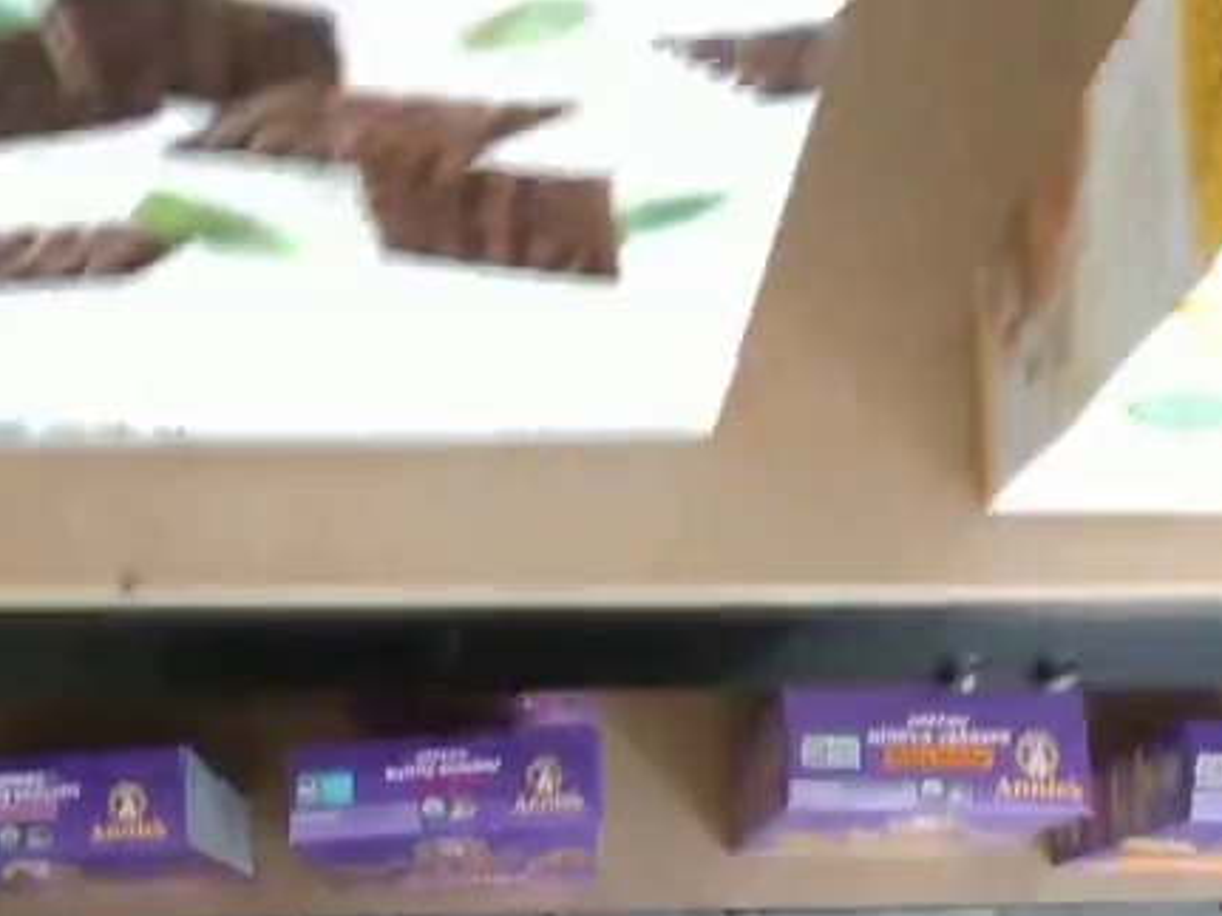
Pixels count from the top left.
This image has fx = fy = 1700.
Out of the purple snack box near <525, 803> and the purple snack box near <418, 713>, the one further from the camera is the purple snack box near <418, 713>.
